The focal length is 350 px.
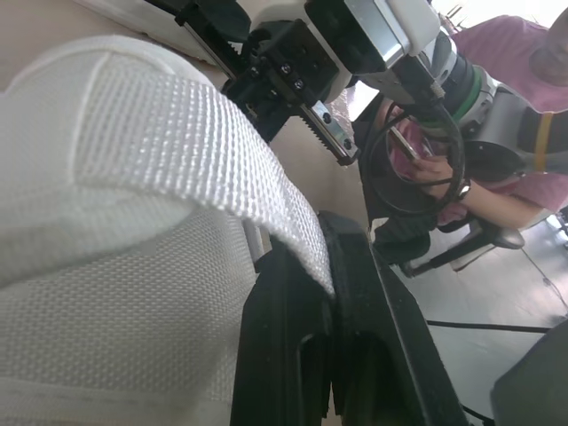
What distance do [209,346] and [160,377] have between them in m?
0.01

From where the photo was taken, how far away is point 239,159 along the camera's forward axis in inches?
2.40

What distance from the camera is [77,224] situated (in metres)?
0.06

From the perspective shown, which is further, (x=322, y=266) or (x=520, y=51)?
(x=520, y=51)

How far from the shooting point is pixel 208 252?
0.11m

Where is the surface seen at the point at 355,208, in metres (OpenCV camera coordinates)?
(0.058, 0.001, 0.297)

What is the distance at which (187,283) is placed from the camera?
95 mm

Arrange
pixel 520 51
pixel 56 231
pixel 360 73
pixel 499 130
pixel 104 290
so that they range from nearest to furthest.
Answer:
pixel 56 231 → pixel 104 290 → pixel 360 73 → pixel 499 130 → pixel 520 51

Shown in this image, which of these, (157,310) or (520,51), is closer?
(157,310)

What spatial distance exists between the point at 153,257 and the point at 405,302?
0.215ft

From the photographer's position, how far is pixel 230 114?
0.214ft

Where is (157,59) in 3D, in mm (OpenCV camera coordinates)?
(-24, -27, 64)

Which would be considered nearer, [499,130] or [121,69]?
[121,69]

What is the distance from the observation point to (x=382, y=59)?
0.14 metres

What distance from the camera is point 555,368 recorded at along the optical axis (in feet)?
0.81

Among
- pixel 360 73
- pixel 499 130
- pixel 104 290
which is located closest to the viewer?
pixel 104 290

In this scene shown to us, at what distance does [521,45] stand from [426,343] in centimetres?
122.2

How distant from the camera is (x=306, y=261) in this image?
0.209ft

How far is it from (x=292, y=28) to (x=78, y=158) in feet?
0.44

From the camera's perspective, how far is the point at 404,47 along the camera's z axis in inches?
5.41

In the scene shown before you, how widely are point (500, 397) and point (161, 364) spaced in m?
0.30

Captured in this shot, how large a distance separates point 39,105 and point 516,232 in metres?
1.10

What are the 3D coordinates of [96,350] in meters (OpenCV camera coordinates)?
(-0.044, 0.033, 0.079)
